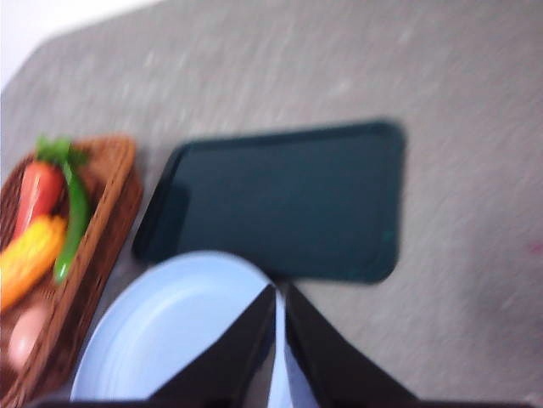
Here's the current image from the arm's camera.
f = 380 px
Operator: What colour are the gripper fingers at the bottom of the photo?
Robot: Black
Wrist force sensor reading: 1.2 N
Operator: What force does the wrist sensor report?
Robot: The wrist sensor reports a force of 1.2 N.
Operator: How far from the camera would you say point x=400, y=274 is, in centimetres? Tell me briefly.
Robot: About 28.5 cm.
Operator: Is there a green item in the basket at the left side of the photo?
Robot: Yes, there is a green item in the basket.
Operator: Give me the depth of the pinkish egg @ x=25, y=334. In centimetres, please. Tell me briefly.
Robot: The pinkish egg @ x=25, y=334 sits about 35.7 cm away.
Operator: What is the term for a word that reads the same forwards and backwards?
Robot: Such a word is called a palindrome.
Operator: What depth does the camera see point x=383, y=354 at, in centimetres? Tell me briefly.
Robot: Close to 26.1 cm.
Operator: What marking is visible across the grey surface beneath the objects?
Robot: Scattered, faint light spots
